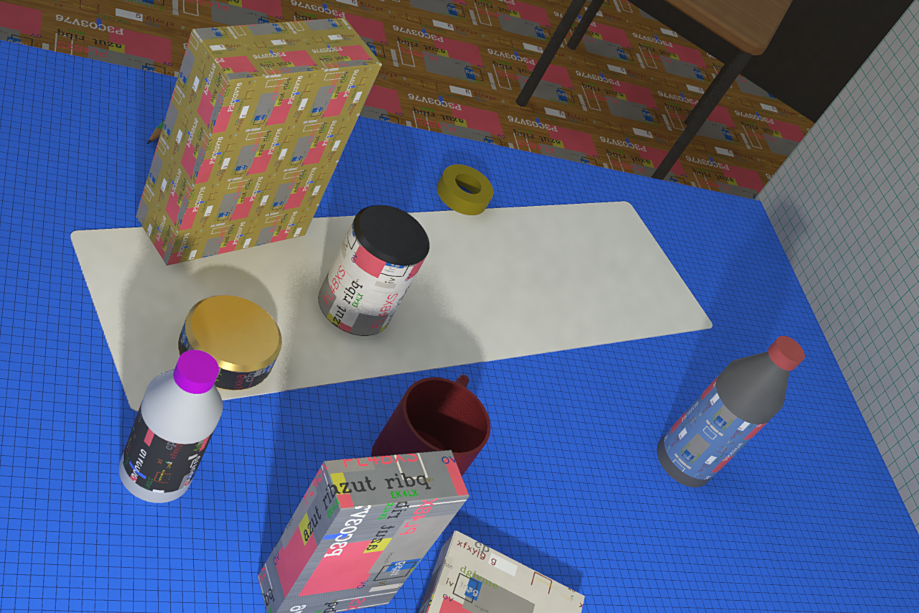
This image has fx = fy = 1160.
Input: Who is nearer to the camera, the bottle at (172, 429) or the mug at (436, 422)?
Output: bottle
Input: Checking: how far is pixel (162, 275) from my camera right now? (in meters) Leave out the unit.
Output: 1.054
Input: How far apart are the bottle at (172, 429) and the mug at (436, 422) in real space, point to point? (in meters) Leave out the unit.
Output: 0.278
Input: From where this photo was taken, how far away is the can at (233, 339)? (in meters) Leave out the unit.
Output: 0.993
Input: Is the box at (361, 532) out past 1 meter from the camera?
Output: no
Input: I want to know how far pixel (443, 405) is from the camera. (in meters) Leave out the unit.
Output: 1.027
